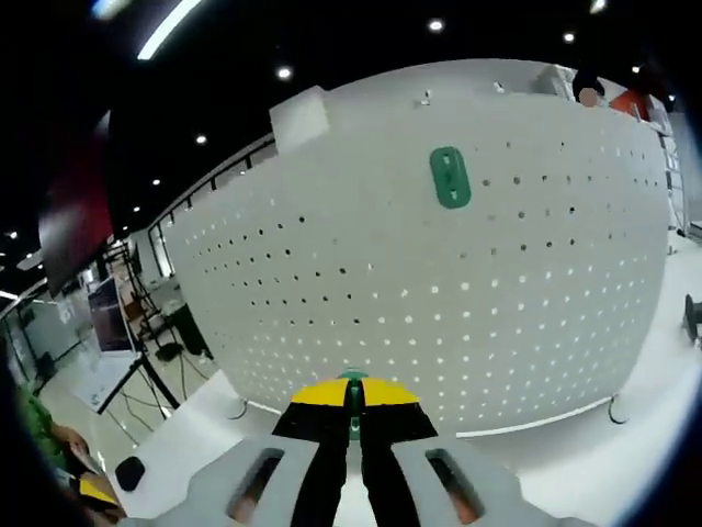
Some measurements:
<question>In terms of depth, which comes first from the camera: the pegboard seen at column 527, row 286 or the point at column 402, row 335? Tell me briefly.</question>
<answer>Should be the pegboard seen at column 527, row 286.</answer>
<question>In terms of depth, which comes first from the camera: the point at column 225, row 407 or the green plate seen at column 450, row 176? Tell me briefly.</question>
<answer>Should be the green plate seen at column 450, row 176.</answer>
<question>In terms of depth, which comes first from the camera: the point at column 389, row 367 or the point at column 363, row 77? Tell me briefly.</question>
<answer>Should be the point at column 389, row 367.</answer>
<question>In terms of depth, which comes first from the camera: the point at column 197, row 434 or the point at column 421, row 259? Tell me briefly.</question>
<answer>Should be the point at column 421, row 259.</answer>
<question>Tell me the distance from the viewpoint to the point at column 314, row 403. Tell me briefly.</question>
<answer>It's roughly 7.9 centimetres from the lens.</answer>
